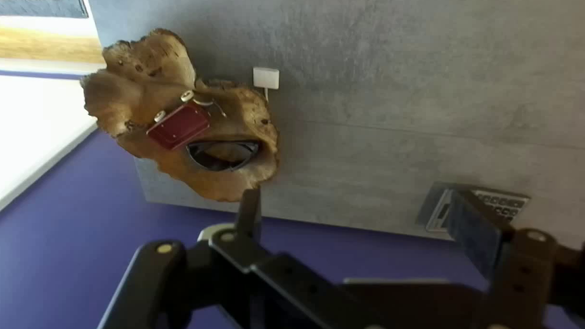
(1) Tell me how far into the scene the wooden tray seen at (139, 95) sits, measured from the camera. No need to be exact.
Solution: Around 53 cm.
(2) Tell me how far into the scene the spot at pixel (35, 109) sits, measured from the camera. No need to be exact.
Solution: Around 104 cm.
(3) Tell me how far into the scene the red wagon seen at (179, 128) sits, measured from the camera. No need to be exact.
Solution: Around 54 cm.
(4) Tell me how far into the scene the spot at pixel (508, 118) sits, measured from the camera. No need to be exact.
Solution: Around 51 cm.
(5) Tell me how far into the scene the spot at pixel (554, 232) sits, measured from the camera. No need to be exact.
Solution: Around 62 cm.
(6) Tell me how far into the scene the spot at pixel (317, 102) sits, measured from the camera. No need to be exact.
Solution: Around 54 cm.
